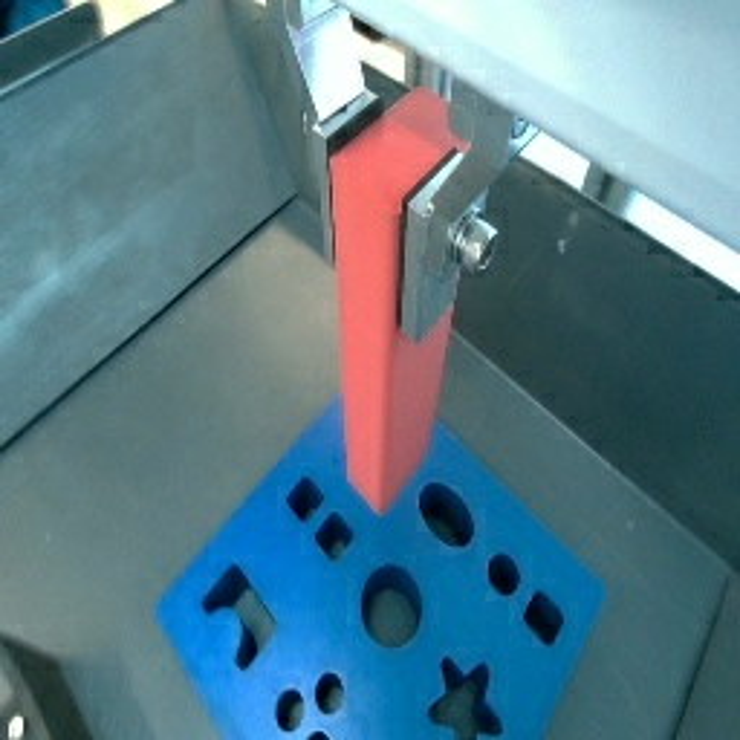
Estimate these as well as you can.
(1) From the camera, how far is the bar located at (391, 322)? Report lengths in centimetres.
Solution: 14.3
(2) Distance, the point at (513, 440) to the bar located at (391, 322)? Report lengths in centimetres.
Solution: 31.9
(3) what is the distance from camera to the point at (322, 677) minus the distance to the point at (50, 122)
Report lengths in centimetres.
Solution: -13.5
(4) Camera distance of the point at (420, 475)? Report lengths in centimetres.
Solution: 35.9
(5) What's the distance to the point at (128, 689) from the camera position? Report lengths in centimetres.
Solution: 34.2
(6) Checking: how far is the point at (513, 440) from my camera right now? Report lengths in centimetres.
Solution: 42.6
